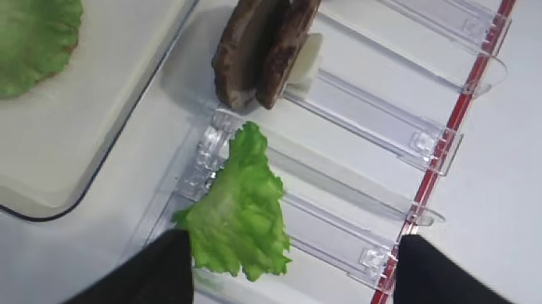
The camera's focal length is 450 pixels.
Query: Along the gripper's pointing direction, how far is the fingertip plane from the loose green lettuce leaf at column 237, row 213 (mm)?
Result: Estimated 135 mm.
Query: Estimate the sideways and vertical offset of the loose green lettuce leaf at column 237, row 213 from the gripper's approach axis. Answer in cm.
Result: To center the loose green lettuce leaf at column 237, row 213 on the tool axis, the gripper moves 3.6 cm to the left and 6.0 cm down.
